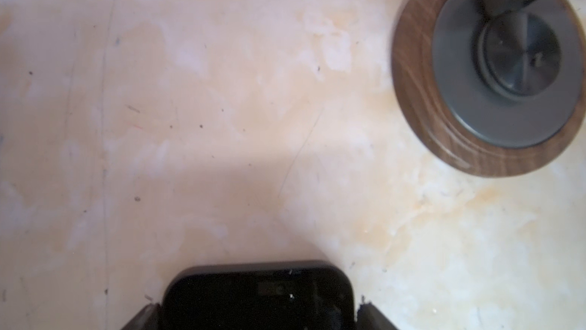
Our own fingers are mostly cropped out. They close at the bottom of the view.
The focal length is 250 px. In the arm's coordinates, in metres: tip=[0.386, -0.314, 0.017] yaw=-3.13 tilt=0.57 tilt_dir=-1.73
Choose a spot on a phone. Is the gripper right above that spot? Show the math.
Phone: at (259, 324)
Spot straight below the gripper: (256, 322)
Offset right in the picture ~ 0.001 m
Offset up in the picture ~ 0.001 m
Picture right, in the arm's axes = (cos(yaw), sin(yaw)) = (cos(-3.13), sin(-3.13)) = (-1.000, -0.012)
Picture up, in the arm's axes = (-sin(yaw), cos(yaw)) = (0.012, -1.000)
Move = offset right * picture right + offset up * picture up = 0.001 * (-1.000, -0.012) + 0.001 * (0.012, -1.000) = (-0.001, -0.001) m
New position = tip + move = (0.386, -0.314) + (-0.001, -0.001) = (0.385, -0.315) m
Distance to move = sqrt((-0.001)**2 + (-0.001)**2) = 0.001 m
Lined up (within 0.02 m)? 0.001 < 0.02, so yes
